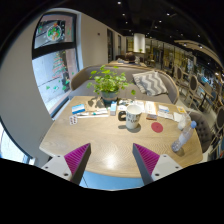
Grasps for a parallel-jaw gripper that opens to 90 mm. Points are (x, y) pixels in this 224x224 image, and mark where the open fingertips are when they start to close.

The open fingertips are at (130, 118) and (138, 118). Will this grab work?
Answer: No

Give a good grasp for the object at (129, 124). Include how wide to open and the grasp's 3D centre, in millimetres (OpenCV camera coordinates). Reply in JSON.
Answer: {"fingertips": [[125, 116], [141, 116]], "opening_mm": 90, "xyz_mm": [115, 28, 464]}

